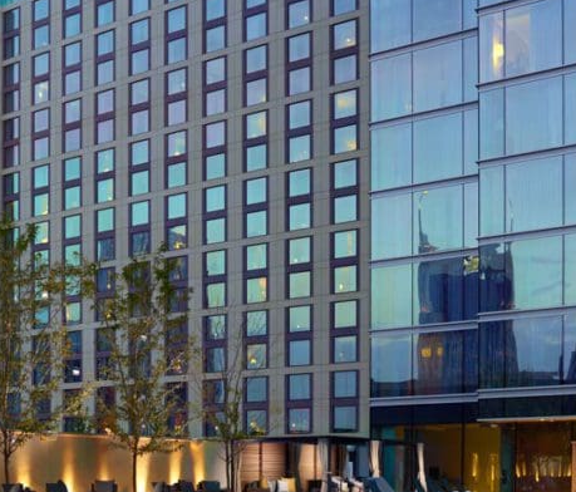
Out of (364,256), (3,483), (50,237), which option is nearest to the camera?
(3,483)

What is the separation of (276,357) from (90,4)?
23799 mm

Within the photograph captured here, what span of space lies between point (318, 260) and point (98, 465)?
23.9 metres

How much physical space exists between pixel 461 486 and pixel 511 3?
58.7 feet

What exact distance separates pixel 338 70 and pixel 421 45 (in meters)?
8.94

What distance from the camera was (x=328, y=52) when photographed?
51445mm

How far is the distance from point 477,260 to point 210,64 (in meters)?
20.9

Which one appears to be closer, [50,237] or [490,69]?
[490,69]

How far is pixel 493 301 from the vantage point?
38.7 m

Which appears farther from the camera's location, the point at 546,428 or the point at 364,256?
the point at 364,256

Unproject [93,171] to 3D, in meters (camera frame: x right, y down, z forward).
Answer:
(-10.88, -4.18, 57.72)

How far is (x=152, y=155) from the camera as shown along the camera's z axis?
2195 inches

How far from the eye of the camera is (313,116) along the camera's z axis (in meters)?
51.3

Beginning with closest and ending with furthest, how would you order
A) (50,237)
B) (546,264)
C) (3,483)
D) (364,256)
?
1. (3,483)
2. (546,264)
3. (364,256)
4. (50,237)

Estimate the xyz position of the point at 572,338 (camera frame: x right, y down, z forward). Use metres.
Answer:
(9.84, 3.25, 36.96)

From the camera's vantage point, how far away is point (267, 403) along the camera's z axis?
166 feet

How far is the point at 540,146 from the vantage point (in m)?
38.5

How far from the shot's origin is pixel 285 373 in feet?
165

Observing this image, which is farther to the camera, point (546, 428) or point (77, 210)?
point (77, 210)

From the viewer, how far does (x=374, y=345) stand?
4266 cm

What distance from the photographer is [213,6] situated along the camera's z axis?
55.2 m

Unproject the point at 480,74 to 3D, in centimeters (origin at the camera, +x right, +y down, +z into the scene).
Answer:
(704, -628, 4002)

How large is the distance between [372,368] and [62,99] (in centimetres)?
2757
